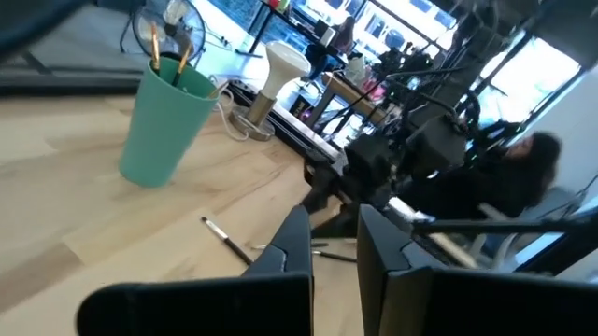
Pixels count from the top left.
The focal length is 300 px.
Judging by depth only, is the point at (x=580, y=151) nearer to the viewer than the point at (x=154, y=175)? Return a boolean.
False
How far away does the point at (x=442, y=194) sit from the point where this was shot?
That's 209 cm.
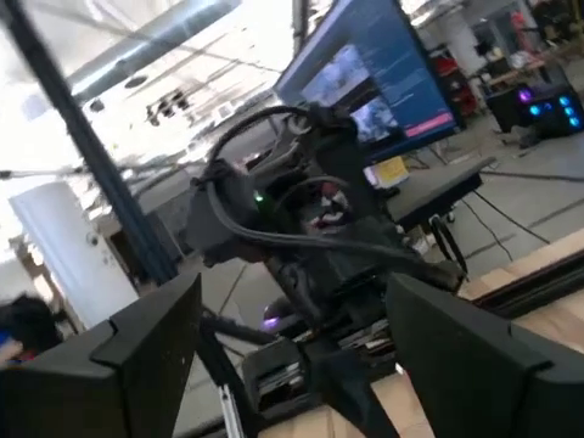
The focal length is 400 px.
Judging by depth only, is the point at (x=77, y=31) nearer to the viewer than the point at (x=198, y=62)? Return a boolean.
True
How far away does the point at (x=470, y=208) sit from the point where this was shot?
That's 378 cm.
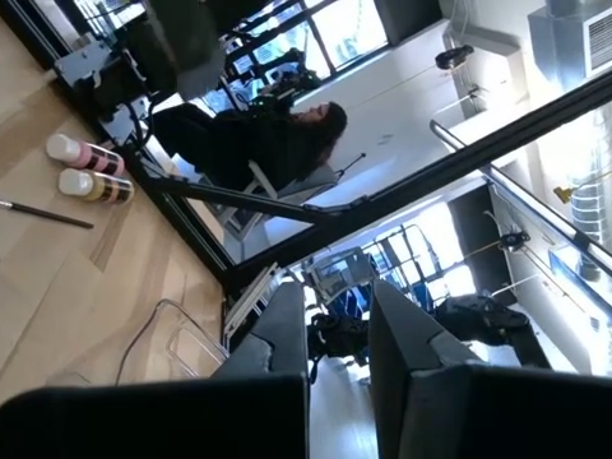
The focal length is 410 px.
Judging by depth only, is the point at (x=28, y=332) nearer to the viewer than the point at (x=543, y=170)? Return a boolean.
True
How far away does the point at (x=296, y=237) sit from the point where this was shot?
That's 72 cm.
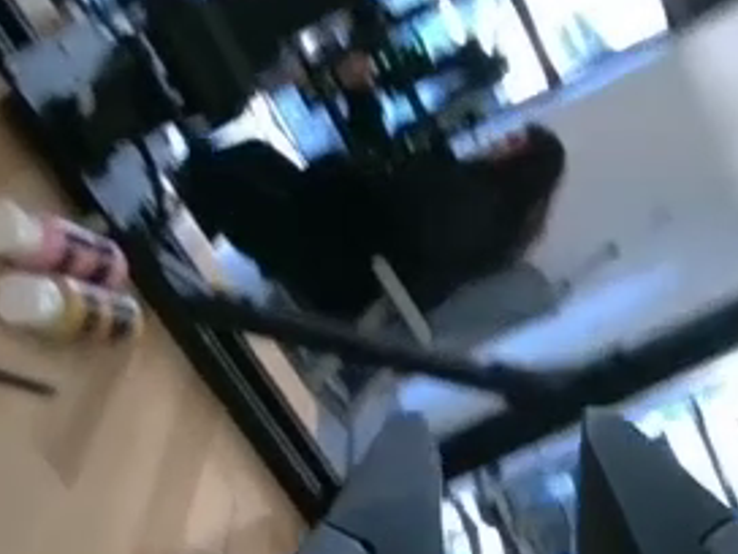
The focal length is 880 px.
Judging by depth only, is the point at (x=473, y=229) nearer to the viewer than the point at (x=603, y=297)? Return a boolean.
True
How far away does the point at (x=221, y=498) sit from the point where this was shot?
That's 61 cm.
